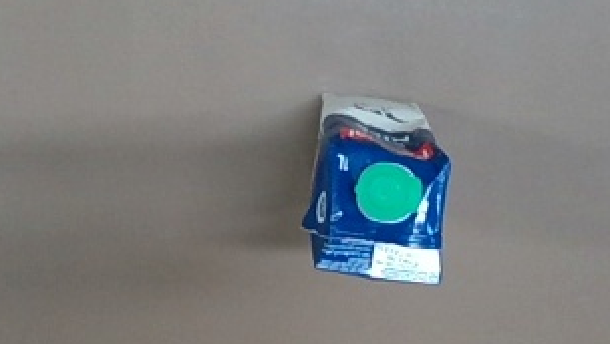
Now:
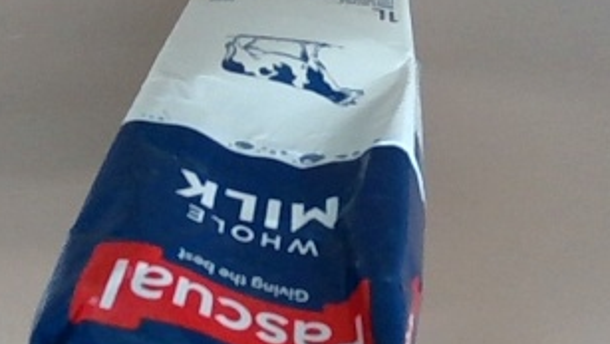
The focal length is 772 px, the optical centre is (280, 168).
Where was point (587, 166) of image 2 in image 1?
[239, 268]
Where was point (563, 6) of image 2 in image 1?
[213, 155]
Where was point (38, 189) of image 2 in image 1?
out of view
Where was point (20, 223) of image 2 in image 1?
out of view
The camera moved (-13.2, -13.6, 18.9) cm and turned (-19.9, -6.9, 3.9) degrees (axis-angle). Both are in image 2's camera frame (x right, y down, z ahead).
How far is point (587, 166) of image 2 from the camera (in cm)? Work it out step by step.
Match in image 1: (239, 268)
Lens distortion: small
With the camera's turn undone = (239, 268) rotated by (19.9, 6.9, -3.9) degrees = (331, -4)
Shift in x = 331 − 587 = -256 px
Pixels from centre = 331 − 280 = 51 px
Depth = (focal length × move right − pixels from centre × move ahead) / shift = (772 × (-13.2) − 51 × 18.9) / (-256) = (-10190.4 − 963.9) / (-256) = -11154.3 / (-256) = 43.6 cm
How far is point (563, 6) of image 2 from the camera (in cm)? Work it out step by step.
Match in image 1: (213, 155)
Lens distortion: small
With the camera's turn undone = (213, 155) rotated by (19.9, 6.9, -3.9) degrees = (295, -124)
Shift in x = 295 − 563 = -268 px
Pixels from centre = 295 − 280 = 15 px
Depth = (focal length × move right − pixels from centre × move ahead) / shift = (772 × (-13.2) − 15 × 18.9) / (-268) = (-10190.4 − 283.5) / (-268) = -10473.9 / (-268) = 39.1 cm
